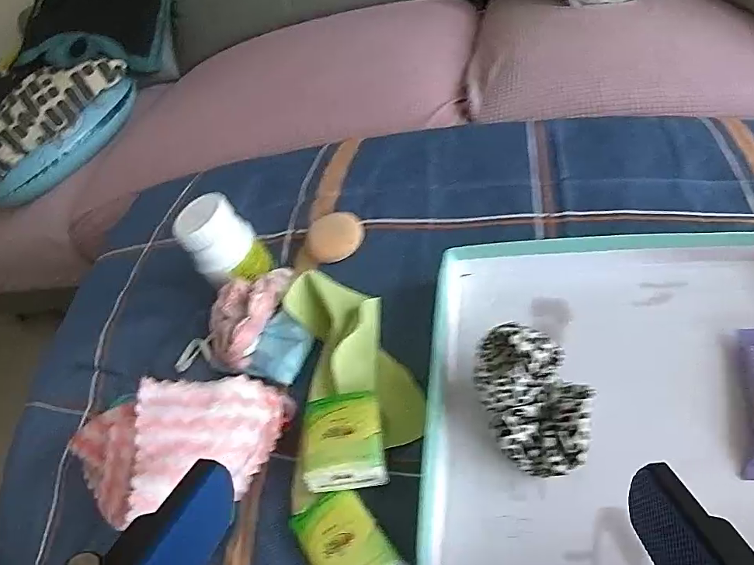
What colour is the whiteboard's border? The whiteboard's border is mint green.
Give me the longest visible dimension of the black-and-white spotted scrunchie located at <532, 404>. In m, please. Around 0.094 meters long.
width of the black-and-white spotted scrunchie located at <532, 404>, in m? 0.052 meters wide.
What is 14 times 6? 14 times 6 is 84.
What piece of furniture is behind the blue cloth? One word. Sofa
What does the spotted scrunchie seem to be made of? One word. Fabric
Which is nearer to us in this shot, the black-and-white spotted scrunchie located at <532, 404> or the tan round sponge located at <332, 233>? The black-and-white spotted scrunchie sits closer.
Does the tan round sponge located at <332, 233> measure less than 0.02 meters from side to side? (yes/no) No.
